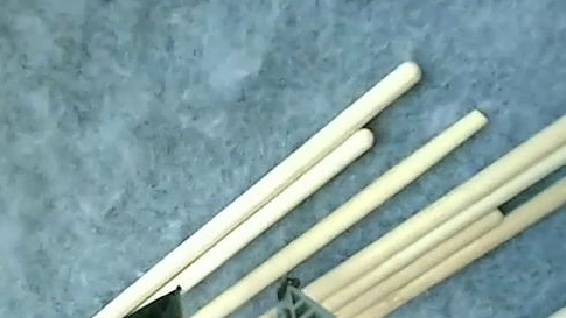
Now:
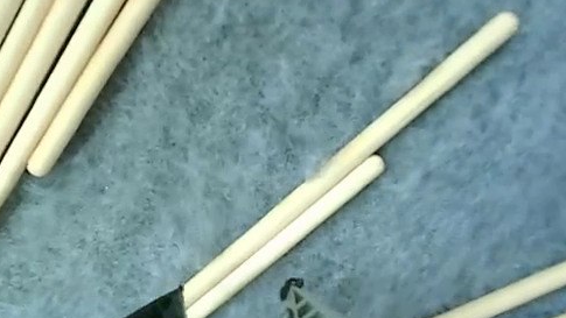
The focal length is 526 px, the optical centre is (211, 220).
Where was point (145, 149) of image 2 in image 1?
out of view
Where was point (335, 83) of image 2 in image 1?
[96, 28]
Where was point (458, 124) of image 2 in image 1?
[235, 42]
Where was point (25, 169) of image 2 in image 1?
out of view
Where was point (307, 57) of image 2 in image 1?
[58, 7]
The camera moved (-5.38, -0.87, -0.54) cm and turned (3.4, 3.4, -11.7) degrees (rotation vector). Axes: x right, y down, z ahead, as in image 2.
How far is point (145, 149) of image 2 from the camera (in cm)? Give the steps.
Match in image 1: out of view, so can't triangulate
Depth: about 13.4 cm
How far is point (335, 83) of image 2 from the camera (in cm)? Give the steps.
Match in image 1: (96, 28)
Lens distortion: small
Corrected for the turn = (96, 28) rotated by (-3.4, -3.4, 11.7) degrees = (104, 38)
Parallax in x = 104 - 335 = -231 px
Pixels from centre = 104 - 211 = -107 px
Depth = (focal length * move right - pixels from centre * move ahead) / parallax = (526 * (-5.38) - (-107) * (-0.54)) / (-231) = (-2829.88 - 57.78) / (-231) = -2887.66 / (-231) = 12.5 cm
